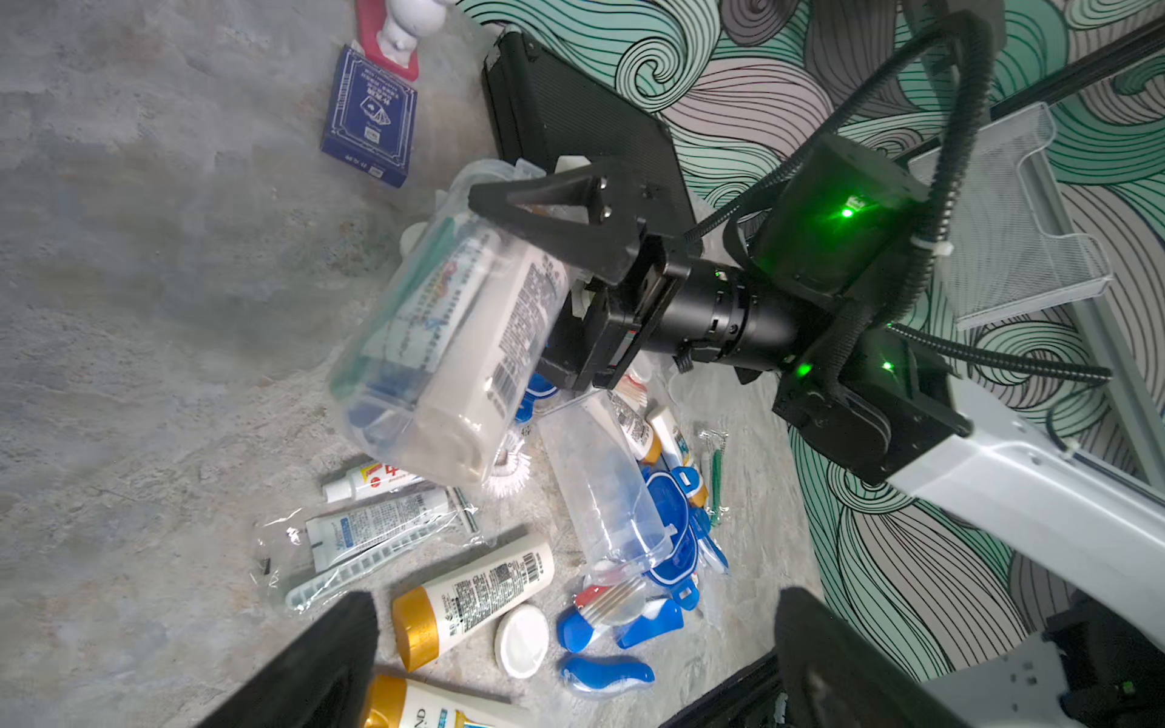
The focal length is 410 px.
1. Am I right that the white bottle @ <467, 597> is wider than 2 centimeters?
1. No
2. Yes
2. Yes
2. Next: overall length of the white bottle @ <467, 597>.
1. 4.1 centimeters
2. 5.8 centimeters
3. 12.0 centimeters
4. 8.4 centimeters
3. 12.0 centimeters
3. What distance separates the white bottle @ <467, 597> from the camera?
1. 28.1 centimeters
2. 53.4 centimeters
1. 28.1 centimeters
